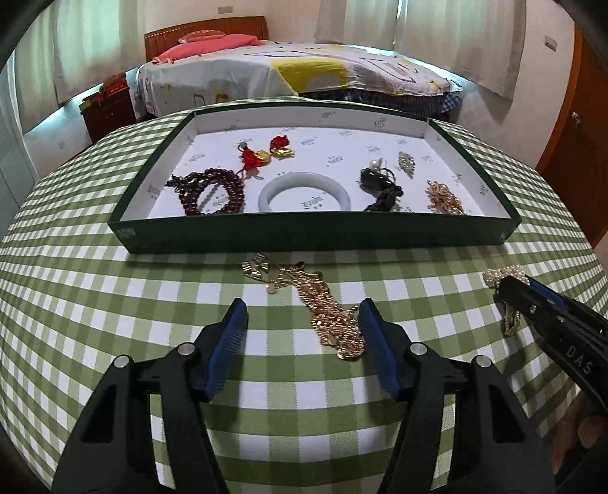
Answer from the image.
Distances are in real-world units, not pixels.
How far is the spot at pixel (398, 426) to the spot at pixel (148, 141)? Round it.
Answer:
I'd say 17 in.
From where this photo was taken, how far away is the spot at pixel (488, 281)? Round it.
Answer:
Depth: 6 in.
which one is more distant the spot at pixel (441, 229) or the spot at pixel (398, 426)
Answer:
The spot at pixel (441, 229), by depth.
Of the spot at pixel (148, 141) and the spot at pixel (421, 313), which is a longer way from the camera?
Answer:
That would be the spot at pixel (148, 141).
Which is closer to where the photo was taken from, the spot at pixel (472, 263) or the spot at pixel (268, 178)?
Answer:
The spot at pixel (472, 263) is closer.
